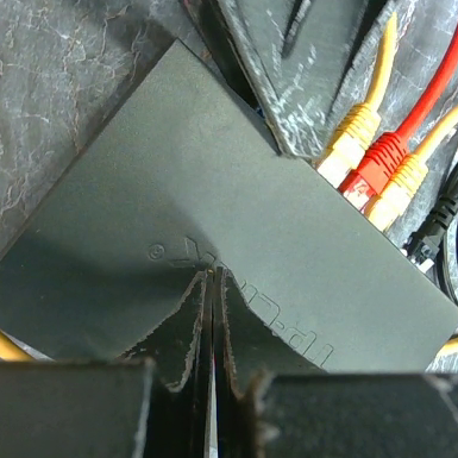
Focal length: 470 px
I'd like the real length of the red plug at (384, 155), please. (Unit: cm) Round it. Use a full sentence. Measured end to end, the red plug at (384, 155) is approximately 3 cm.
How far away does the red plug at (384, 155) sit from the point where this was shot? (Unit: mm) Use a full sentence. The range from the camera to the red plug at (384, 155) is 174 mm.
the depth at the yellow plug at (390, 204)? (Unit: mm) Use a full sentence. The camera is separated from the yellow plug at (390, 204) by 177 mm.
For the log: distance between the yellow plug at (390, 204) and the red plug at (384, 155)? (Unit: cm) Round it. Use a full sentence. The segment joining the yellow plug at (390, 204) and the red plug at (384, 155) has a length of 2 cm.
